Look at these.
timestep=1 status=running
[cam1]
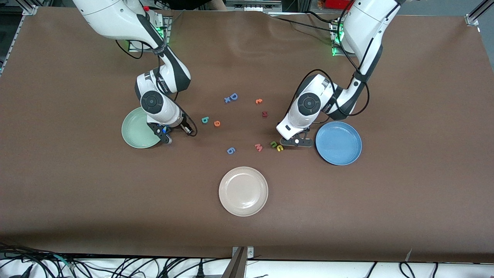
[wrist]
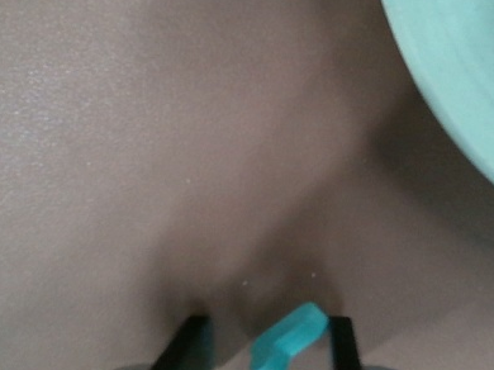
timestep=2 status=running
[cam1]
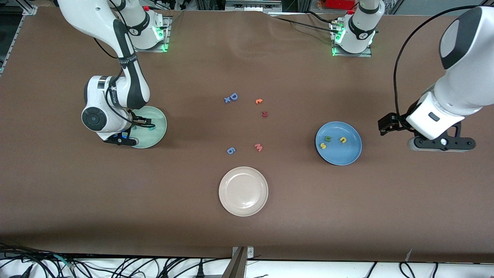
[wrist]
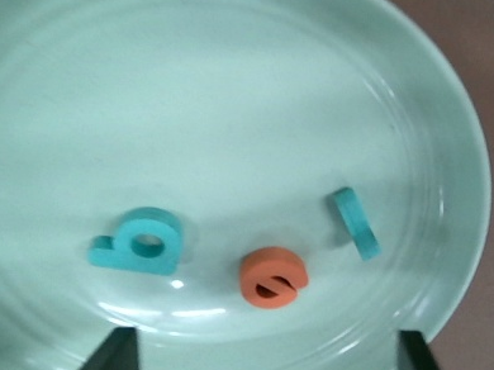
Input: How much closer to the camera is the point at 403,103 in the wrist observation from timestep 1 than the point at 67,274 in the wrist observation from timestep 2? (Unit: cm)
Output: 6.1 centimeters.
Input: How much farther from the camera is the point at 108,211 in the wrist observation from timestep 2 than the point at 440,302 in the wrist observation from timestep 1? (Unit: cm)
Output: 2.9 centimeters.
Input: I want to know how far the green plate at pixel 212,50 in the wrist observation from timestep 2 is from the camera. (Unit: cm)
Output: 15.3 centimeters.
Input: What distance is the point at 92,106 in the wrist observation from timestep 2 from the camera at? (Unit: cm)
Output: 16.2 centimeters.
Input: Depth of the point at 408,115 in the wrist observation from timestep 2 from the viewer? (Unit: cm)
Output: 15.8 centimeters.
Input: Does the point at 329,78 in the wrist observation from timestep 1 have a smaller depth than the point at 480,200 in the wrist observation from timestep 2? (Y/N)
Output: Y.
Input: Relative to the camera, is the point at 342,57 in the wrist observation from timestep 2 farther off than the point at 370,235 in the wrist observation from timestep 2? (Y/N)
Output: N.
